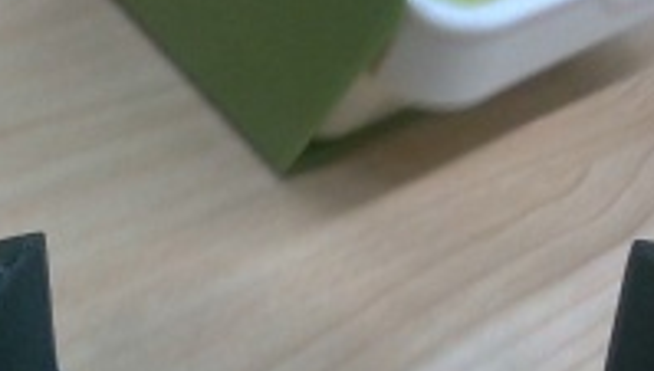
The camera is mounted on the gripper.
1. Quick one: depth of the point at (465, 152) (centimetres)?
Approximately 20.0cm.
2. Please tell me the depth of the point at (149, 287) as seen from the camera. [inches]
I'd estimate 6.2in.
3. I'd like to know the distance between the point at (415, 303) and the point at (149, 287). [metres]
My estimate is 0.060m.
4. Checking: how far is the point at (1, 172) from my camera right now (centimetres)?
Around 17.6cm.
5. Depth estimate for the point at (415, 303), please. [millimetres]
Around 162mm.
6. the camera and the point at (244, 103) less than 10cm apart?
Nope.
